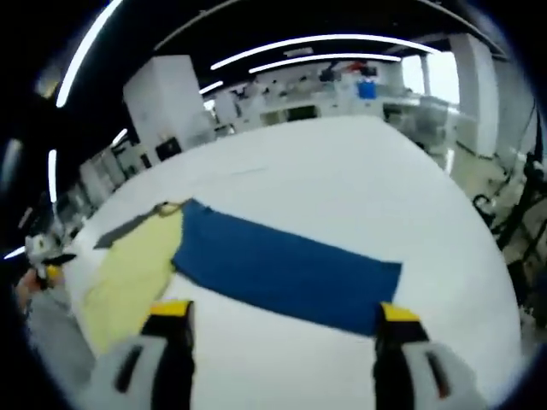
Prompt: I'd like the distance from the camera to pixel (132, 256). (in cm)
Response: The camera is 30.0 cm from pixel (132, 256).

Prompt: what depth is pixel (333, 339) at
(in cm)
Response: Roughly 13.6 cm from the viewpoint.

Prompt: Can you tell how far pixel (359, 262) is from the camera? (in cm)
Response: The camera is 19.2 cm from pixel (359, 262).

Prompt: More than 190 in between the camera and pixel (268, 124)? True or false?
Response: False.

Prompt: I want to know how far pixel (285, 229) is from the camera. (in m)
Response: 0.267 m from the camera.

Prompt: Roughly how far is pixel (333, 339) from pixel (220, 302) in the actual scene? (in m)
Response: approx 0.135 m

